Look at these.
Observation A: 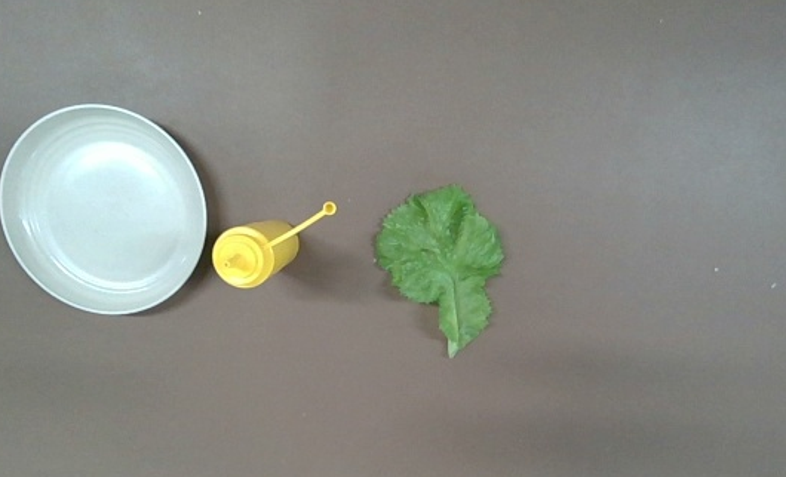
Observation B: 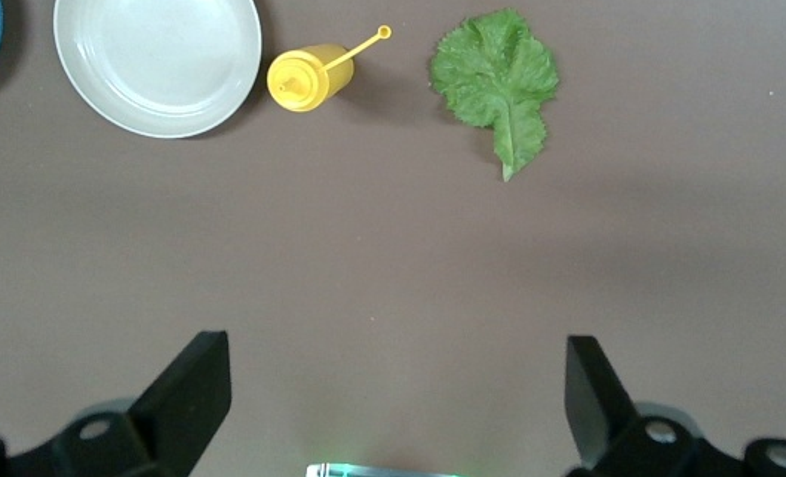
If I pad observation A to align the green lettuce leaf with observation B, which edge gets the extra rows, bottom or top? Bottom
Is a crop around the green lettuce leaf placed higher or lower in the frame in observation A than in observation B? Lower
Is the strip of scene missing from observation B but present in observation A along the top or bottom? Top
